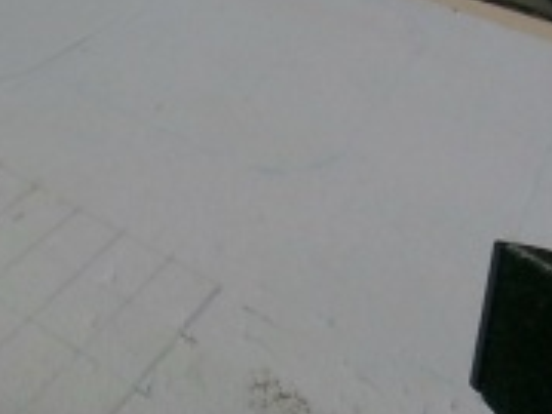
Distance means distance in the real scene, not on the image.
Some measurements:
The direct distance between point (421,283) and point (391,203) works out to 4 cm.
The camera sees point (535,59) at a depth of 38 cm.
The 3D distance between point (194,323) and point (535,59) comes to 25 cm.
The camera is separated from point (391,203) by 26 cm.
In camera coordinates, point (197,72) has a depth of 31 cm.
Straight-line distance, point (326,90) to point (197,72): 6 cm.
Of point (194,323) and point (13,41), the one nearer the lens is point (194,323).
